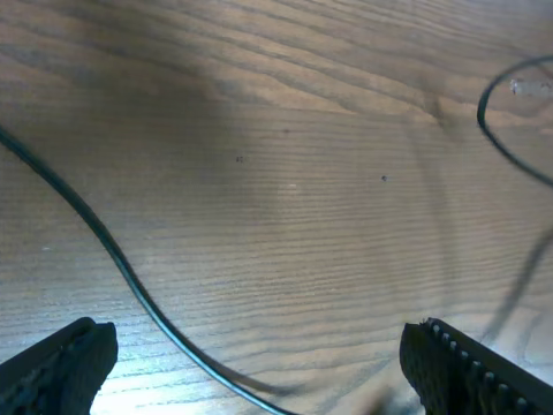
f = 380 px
Prompt: How far apart are the spot at pixel (173,355) and the spot at pixel (521,61) in real space, point to point? [inches] Number only.
Response: 16.9

Prompt: I need the actual distance from the spot at pixel (542,234) to the spot at pixel (292,344), not the on-screen one. [inches] Number only.
Response: 11.8

Prompt: So which is further, the spot at pixel (292,344) or the spot at pixel (542,234)?
Response: spot at pixel (542,234)

